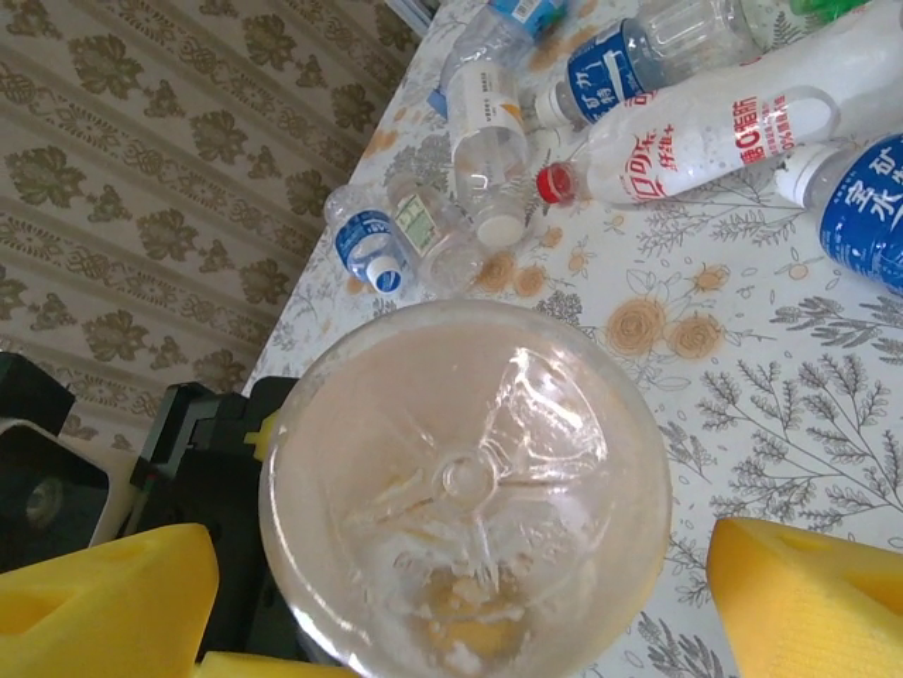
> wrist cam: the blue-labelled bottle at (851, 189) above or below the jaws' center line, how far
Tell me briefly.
Looks like 3.0 cm up.
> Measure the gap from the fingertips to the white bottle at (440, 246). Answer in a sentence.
The white bottle at (440, 246) is 37.4 cm away.
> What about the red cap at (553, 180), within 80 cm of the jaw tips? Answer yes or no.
yes
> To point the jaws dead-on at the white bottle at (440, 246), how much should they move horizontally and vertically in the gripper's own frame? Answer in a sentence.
Shift 1.0 cm to the left and 5.1 cm down.
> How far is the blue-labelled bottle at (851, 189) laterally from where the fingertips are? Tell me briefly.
17.4 cm to the right or so.
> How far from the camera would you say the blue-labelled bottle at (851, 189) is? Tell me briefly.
Close to 23.9 cm.
